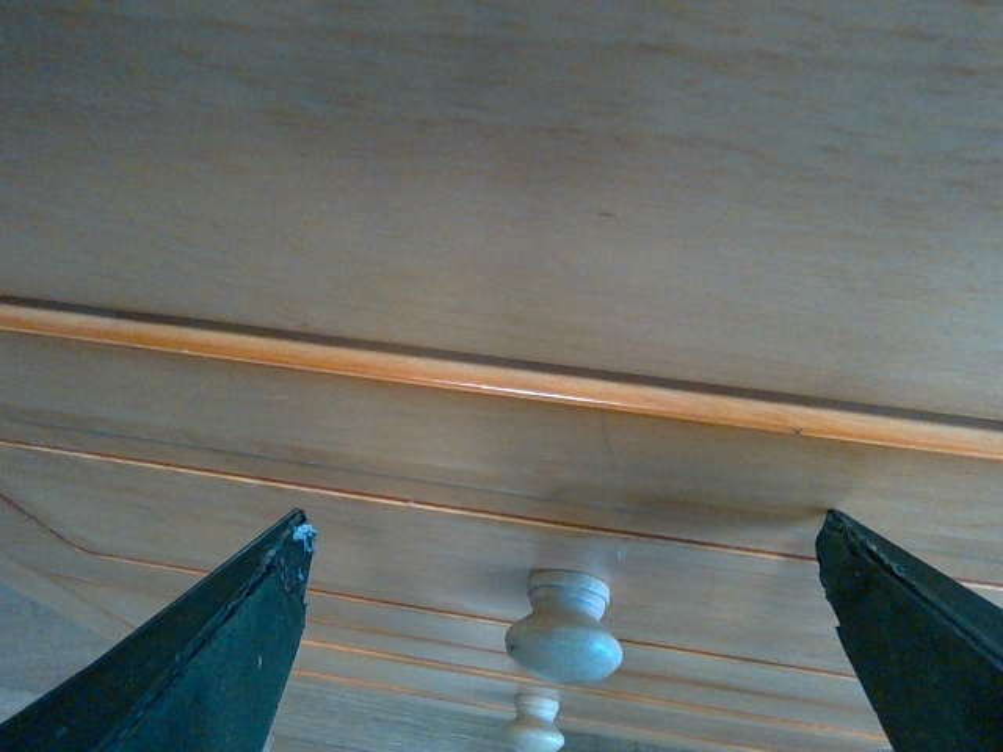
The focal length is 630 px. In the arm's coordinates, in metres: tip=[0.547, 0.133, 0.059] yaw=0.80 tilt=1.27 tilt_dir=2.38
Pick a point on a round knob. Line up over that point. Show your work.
Round knob: pixel (561, 643)
Where the gripper would land: (551, 523)
Offset right in the picture ~ 0.004 m
Offset up in the picture ~ -0.006 m
Picture right, in the arm's axes = (cos(yaw), sin(yaw)) = (cos(0.80), sin(0.80)) = (0.697, 0.717)
Picture up, in the arm's axes = (-sin(yaw), cos(yaw)) = (-0.717, 0.697)
Move = offset right * picture right + offset up * picture up = 0.004 * (0.697, 0.717) + (-0.006) * (-0.717, 0.697) = (0.007, -0.001) m
New position = tip + move = (0.547, 0.133) + (0.007, -0.001) = (0.554, 0.132) m
Length of the move = sqrt(0.007**2 + (-0.001)**2) = 0.007 m
Lined up before moving (within 0.02 m)? 0.007 < 0.02, so yes
